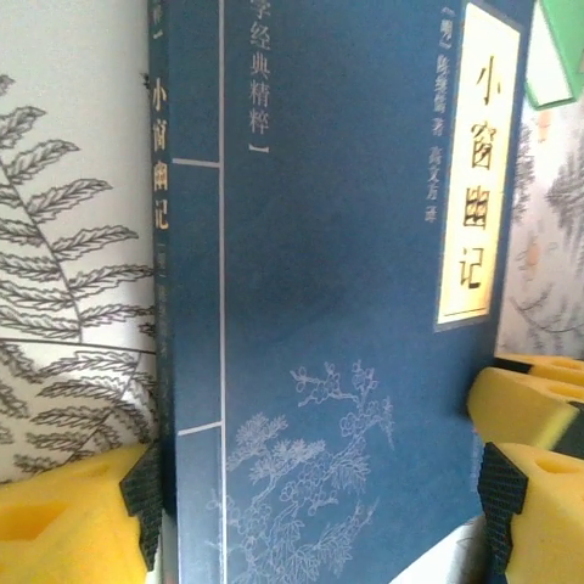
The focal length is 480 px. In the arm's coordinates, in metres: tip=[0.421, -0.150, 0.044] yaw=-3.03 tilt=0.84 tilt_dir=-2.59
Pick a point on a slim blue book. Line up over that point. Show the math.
Slim blue book: at (333, 136)
Going straight down, the gripper lands at: (272, 440)
Offset right in the picture ~ 0.018 m
Offset up in the picture ~ 0.067 m
Picture right, in the arm's axes = (cos(yaw), sin(yaw)) = (cos(-3.03), sin(-3.03)) = (-0.994, -0.111)
Picture up, in the arm's axes = (-sin(yaw), cos(yaw)) = (0.111, -0.994)
Move = offset right * picture right + offset up * picture up = 0.018 * (-0.994, -0.111) + 0.067 * (0.111, -0.994) = (-0.010, -0.069) m
Goal = tip + move = (0.421, -0.150) + (-0.010, -0.069) = (0.411, -0.219) m
Length of the move = sqrt((-0.010)**2 + (-0.069)**2) = 0.070 m
Lined up before moving (within 0.02 m)? 0.070 >= 0.02, so no
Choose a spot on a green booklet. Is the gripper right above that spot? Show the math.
Green booklet: at (570, 31)
Going straight down, the gripper lands at: (272, 440)
Offset right in the picture ~ 0.146 m
Offset up in the picture ~ 0.123 m
Picture right, in the arm's axes = (cos(yaw), sin(yaw)) = (cos(-3.03), sin(-3.03)) = (-0.994, -0.111)
Picture up, in the arm's axes = (-sin(yaw), cos(yaw)) = (0.111, -0.994)
Move = offset right * picture right + offset up * picture up = 0.146 * (-0.994, -0.111) + 0.123 * (0.111, -0.994) = (-0.131, -0.138) m
Goal = tip + move = (0.421, -0.150) + (-0.131, -0.138) = (0.290, -0.288) m
Length of the move = sqrt((-0.131)**2 + (-0.138)**2) = 0.190 m
Lined up (within 0.02 m)? 0.190 >= 0.02, so no
